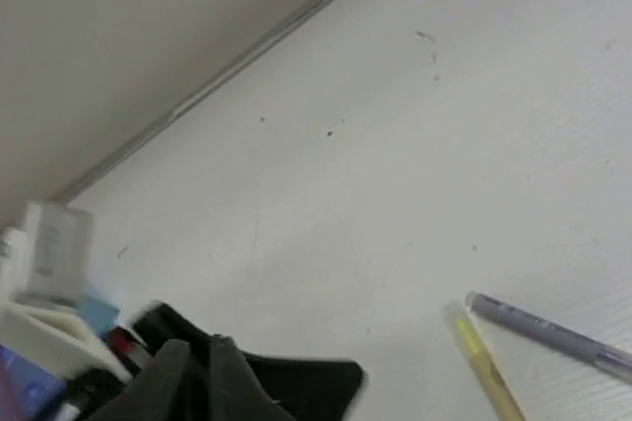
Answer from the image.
Would pushing the grey-purple pen at [629, 368] to the left, as seen from the camera, move it toward the yellow pen at [471, 346]? yes
An arrow drawn on the photo from the yellow pen at [471, 346] to the grey-purple pen at [629, 368] points which way horizontally, left or right? right
